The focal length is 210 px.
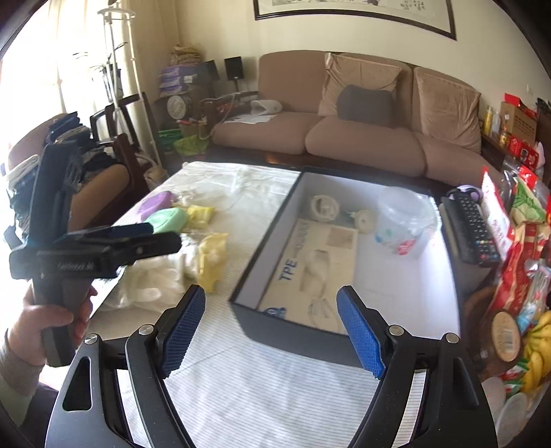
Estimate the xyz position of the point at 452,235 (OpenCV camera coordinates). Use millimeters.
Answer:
(309, 11, 262)

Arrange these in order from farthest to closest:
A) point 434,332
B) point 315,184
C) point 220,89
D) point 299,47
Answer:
point 220,89, point 299,47, point 315,184, point 434,332

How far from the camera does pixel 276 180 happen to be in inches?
24.34

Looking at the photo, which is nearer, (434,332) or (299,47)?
(434,332)

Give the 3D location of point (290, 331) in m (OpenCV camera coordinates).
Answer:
(0.021, 0.107, 0.206)

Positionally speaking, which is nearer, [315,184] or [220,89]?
[315,184]

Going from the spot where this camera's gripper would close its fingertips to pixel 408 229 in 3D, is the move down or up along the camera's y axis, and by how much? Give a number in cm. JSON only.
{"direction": "up", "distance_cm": 3.6}

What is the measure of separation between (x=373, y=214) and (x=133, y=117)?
1.889 meters

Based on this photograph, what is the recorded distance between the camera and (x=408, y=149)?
0.849 metres

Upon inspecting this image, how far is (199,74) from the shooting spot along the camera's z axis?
4.778ft

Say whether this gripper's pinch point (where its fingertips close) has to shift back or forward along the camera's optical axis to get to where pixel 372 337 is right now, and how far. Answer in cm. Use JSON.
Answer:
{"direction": "back", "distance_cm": 5.8}

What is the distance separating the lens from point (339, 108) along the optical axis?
3.718 ft

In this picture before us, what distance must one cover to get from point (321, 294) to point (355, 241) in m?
0.141

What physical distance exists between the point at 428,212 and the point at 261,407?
1.368 feet

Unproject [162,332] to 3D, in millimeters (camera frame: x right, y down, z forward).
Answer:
(-46, 44, 74)

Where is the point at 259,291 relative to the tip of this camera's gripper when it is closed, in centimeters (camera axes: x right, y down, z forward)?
(-1.7, 5.2, 16.8)

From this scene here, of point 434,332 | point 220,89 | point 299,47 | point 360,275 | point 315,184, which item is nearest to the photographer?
point 434,332

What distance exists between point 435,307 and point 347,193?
28.8 centimetres

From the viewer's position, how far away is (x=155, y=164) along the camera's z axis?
1300mm

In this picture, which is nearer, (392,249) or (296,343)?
(296,343)

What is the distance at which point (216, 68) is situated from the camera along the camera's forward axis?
4.862 ft

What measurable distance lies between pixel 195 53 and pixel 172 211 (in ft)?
6.464

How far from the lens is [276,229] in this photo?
1.041ft

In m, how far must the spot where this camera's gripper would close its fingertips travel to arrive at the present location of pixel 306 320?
0.189

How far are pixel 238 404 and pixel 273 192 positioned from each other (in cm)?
49.8

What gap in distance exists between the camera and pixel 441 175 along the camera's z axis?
2.569ft

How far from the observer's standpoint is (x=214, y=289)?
366mm
